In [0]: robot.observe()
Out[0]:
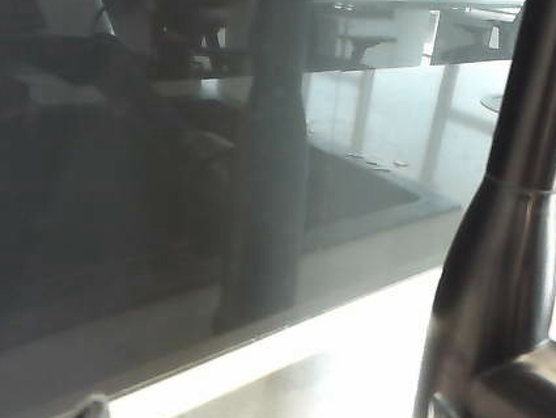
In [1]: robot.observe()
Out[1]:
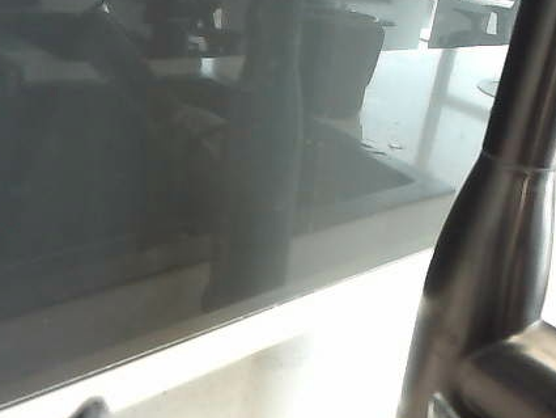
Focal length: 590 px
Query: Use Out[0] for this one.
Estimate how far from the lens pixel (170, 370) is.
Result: 227 mm
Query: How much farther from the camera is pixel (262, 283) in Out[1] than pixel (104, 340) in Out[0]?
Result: 39 mm
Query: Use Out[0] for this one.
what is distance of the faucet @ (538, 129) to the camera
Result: 171 mm
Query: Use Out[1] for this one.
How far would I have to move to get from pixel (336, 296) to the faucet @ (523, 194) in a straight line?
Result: 109 mm
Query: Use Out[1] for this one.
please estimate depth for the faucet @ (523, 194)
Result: 175 mm
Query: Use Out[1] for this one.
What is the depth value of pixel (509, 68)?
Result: 169 mm
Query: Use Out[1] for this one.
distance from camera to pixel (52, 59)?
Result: 160 mm
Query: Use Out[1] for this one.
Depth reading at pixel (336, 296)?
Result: 263 mm
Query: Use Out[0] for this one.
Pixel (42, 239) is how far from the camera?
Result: 178 mm
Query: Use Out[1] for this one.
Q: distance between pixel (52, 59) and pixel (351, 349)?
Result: 173 mm
